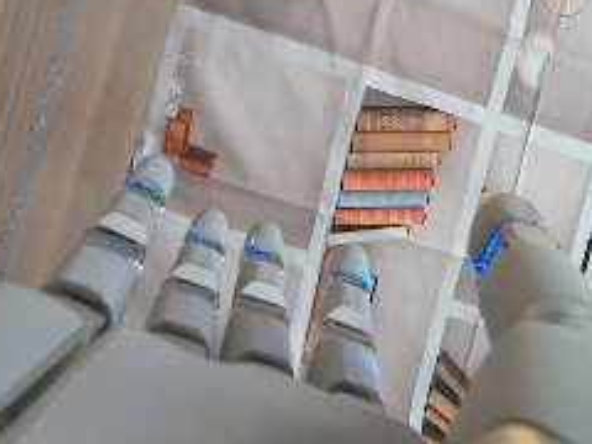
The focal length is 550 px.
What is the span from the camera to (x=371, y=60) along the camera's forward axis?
1.936 ft

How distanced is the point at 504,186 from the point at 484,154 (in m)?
0.041

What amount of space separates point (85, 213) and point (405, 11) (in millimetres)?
379

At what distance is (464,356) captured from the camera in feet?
2.066

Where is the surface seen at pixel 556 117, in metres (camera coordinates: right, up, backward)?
(0.290, 0.107, -0.615)

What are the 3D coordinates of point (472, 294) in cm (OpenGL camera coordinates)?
(20.1, -7.7, -62.2)

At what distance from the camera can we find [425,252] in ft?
2.010

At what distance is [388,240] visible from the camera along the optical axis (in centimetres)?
60.7

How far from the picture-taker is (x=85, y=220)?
453 mm

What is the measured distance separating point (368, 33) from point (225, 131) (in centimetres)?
18.0

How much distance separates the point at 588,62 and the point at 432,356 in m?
0.348

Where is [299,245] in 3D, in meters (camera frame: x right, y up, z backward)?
(0.004, -0.024, -0.596)

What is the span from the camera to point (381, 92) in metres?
0.593

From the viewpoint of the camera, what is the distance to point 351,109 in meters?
0.591

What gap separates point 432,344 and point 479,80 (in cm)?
27.6

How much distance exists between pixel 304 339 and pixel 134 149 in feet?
0.853

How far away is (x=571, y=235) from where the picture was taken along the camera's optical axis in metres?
0.628

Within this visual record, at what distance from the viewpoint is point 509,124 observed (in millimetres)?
610
